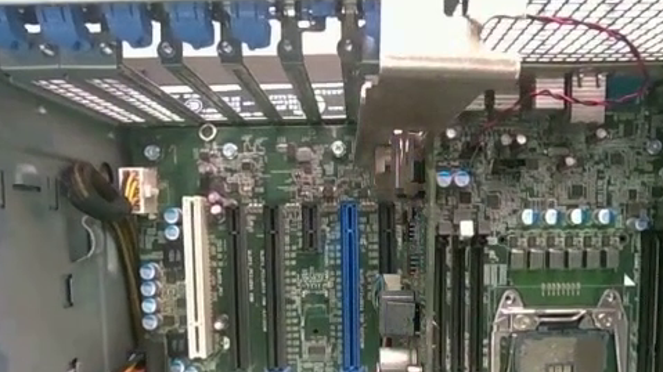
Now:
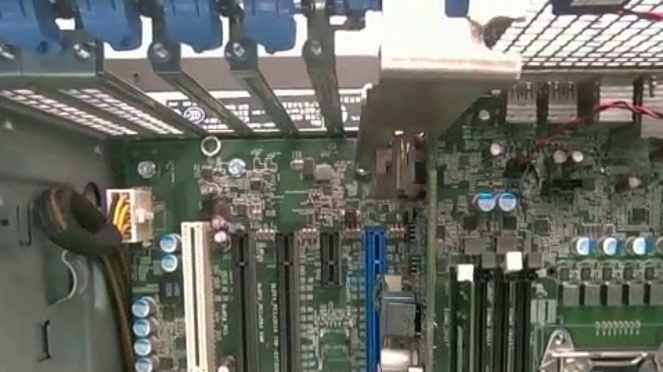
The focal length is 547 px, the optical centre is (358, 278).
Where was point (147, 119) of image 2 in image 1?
[154, 107]
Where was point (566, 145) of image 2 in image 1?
[513, 130]
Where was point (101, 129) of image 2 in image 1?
[115, 116]
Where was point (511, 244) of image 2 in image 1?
[466, 215]
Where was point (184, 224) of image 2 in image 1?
[185, 198]
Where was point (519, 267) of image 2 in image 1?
[471, 233]
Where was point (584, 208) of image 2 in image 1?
[530, 184]
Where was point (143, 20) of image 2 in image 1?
[153, 24]
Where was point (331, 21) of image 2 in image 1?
[299, 25]
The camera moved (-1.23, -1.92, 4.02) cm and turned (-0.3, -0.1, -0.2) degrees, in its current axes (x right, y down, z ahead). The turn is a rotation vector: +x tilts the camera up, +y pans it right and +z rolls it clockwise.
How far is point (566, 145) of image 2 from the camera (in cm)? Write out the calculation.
Same point in image 1: (513, 130)
Lens distortion: small
With the camera's turn undone = (513, 130) rotated by (0.3, 0.1, 0.2) degrees = (515, 127)
Parallax in x = 515 − 566 = -51 px
Pixels from centre = 515 − 358 = 157 px
Depth = (focal length × move right − pixels from centre × move ahead) ÷ parallax = (547 × (-1.23) − 157 × 4.02) ÷ (-51) = (-672.81 − 631.14) ÷ (-51) = -1303.95 ÷ (-51) = 25.6 cm
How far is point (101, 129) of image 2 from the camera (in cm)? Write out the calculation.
Same point in image 1: (115, 116)
Lens distortion: small
With the camera's turn undone = (115, 116) rotated by (0.3, 0.1, 0.2) degrees = (116, 112)
Parallax in y = 112 − 129 = -17 px
Pixels from centre = 112 − 278 = -166 px
Depth = (focal length × move down − pixels from centre × move ahead) ÷ parallax = (547 × (-1.92) − (-166) × 4.02) ÷ (-17) = (-1050.24 − (-667.32)) ÷ (-17) = -382.92 ÷ (-17) = 22.5 cm
